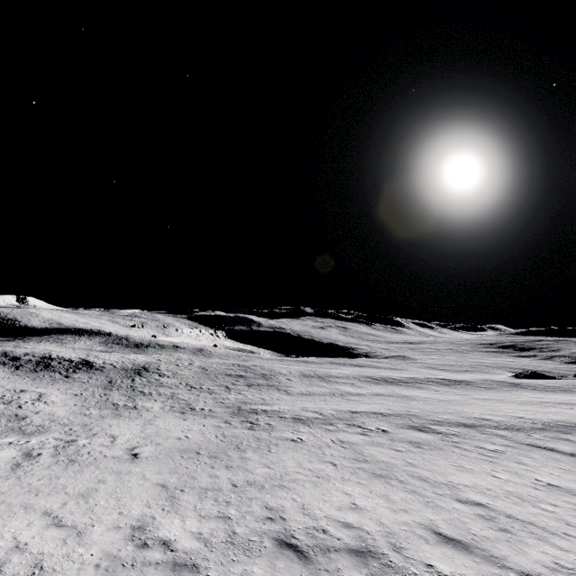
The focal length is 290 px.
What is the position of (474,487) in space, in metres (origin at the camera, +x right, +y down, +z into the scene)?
(6.86, 7.32, 10.58)

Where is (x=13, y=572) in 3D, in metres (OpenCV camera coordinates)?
(-5.78, 5.98, 6.05)

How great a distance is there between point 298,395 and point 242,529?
28.0m

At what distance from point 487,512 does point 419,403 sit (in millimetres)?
23134

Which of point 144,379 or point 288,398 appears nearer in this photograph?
point 288,398

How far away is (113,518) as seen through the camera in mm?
8289

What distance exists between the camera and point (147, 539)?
24.0 feet

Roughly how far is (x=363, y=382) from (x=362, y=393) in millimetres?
10777

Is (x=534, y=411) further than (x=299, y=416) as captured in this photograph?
Yes

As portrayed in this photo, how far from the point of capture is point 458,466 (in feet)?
41.2

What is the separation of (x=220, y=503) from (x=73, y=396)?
2932 centimetres

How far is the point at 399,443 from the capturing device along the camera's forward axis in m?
15.8

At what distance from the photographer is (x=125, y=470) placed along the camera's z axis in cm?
1212

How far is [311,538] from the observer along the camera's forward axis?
7.46m

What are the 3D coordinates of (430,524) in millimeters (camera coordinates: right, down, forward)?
(4063, 6729, 8203)

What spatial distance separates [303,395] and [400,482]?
81.8 feet

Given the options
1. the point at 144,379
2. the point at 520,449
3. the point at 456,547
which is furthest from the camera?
the point at 144,379

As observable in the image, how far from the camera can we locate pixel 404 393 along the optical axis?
39.2 meters

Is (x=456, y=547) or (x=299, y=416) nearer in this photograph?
(x=456, y=547)

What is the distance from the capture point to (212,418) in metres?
22.8

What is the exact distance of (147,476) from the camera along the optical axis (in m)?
11.4

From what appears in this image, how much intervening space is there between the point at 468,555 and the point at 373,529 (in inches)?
87.9

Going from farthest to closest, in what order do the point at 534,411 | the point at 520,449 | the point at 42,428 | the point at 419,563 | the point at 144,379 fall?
1. the point at 144,379
2. the point at 534,411
3. the point at 42,428
4. the point at 520,449
5. the point at 419,563
